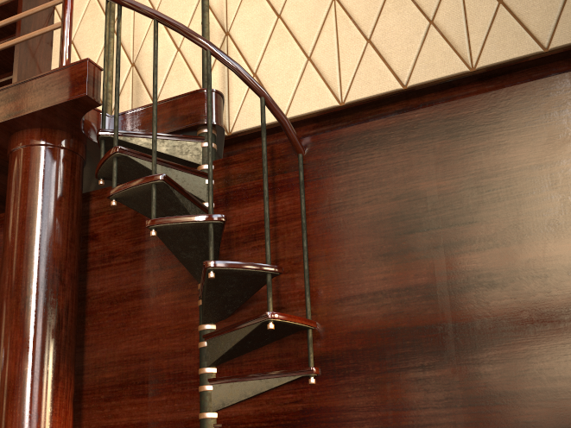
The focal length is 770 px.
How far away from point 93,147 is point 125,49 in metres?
1.25

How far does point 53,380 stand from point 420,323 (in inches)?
53.7

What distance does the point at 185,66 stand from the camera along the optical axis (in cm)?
413

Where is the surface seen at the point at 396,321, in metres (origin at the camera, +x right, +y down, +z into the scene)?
(0.38, 0.37, 2.62)

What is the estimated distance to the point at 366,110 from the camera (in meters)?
3.69

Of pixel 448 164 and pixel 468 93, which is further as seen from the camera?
pixel 468 93

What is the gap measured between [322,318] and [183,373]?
601 mm

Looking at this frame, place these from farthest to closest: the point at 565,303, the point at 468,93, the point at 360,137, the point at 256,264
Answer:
1. the point at 468,93
2. the point at 360,137
3. the point at 256,264
4. the point at 565,303

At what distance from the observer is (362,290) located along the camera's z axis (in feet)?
8.88

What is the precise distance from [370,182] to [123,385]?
1.26m

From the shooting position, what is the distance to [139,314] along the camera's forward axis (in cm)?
308

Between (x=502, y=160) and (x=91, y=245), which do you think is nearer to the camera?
(x=502, y=160)

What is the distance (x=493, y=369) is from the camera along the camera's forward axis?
95.9 inches

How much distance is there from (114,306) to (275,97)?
4.42 feet

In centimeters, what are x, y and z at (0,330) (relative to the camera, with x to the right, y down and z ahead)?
(-109, 45, 287)

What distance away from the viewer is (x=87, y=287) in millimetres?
3237

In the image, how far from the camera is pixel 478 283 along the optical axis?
2542mm

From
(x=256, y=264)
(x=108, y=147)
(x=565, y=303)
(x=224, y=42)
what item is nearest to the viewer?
(x=565, y=303)

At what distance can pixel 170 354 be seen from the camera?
116 inches

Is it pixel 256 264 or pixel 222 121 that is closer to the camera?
pixel 256 264

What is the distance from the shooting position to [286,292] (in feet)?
9.27

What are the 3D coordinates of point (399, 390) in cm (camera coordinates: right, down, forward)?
(38, 59, 254)

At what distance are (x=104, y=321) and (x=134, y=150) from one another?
0.76 meters
